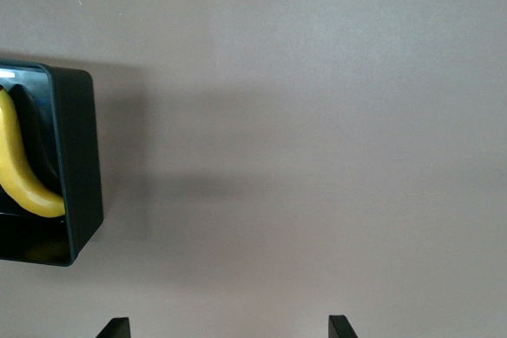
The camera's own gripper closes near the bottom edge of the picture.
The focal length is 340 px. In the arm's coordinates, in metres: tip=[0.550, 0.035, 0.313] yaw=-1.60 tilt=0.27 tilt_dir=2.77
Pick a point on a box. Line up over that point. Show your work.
Box: at (81, 164)
Where the gripper would land: (262, 160)
Offset right in the image ≈ -0.225 m
Offset up in the image ≈ 0.006 m
Image right, in the arm's axes = (cos(yaw), sin(yaw)) = (cos(-1.60), sin(-1.60)) = (-0.029, -1.000)
Image up, in the arm's axes = (-sin(yaw), cos(yaw)) = (1.000, -0.029)
Move = offset right × image right + offset up × image up = -0.225 × (-0.029, -1.000) + 0.006 × (1.000, -0.029) = (0.013, 0.225) m
Target = tip + move = (0.550, 0.035) + (0.013, 0.225) = (0.563, 0.260) m
Distance to move = √(0.013² + 0.225²) = 0.225 m
Lined up to begin with (within 0.02 m)? 0.225 ≥ 0.02, so no
